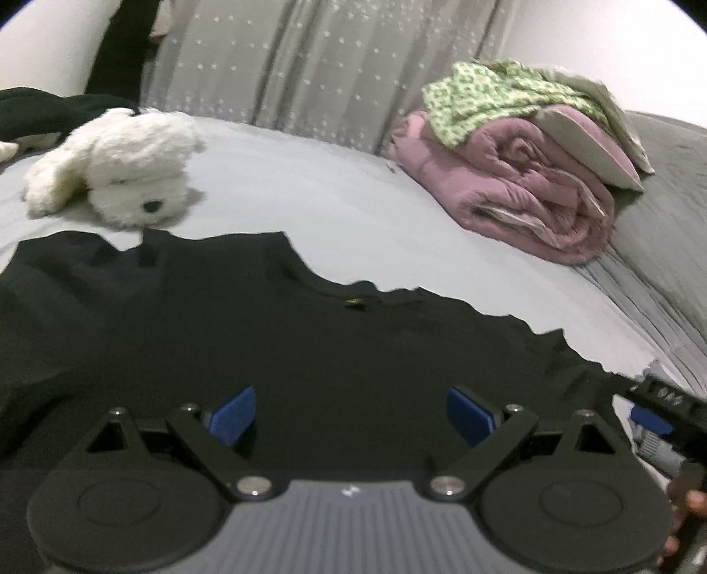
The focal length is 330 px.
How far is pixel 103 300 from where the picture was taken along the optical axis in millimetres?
175

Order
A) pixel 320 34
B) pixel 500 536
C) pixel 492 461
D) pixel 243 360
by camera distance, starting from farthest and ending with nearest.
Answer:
pixel 320 34, pixel 243 360, pixel 492 461, pixel 500 536

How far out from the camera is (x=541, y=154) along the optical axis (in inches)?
24.25

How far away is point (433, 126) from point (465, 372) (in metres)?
0.77

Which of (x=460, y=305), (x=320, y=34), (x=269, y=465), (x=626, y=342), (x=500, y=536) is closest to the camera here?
(x=500, y=536)

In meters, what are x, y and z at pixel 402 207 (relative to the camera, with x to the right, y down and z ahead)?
(0.101, -0.198, 0.609)

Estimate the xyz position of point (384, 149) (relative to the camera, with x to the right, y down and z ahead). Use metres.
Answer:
(0.222, -1.053, 1.967)

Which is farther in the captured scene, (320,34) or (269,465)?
(320,34)

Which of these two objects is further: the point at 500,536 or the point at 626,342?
the point at 626,342

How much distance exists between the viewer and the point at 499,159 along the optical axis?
636mm

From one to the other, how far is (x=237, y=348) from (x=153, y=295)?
0.07 meters

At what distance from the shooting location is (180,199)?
310mm

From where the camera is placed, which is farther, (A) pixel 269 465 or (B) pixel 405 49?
(B) pixel 405 49

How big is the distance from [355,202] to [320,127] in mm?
1657

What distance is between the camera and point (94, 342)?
0.15m

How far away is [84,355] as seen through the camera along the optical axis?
0.14 metres

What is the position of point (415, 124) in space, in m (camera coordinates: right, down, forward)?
(0.341, -0.978, 1.516)

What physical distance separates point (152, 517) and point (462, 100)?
967 millimetres

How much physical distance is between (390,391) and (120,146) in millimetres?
317

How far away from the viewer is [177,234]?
287 mm

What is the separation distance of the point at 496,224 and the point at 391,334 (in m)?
0.54

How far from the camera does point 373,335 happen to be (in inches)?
9.85

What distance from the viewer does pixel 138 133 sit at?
234mm
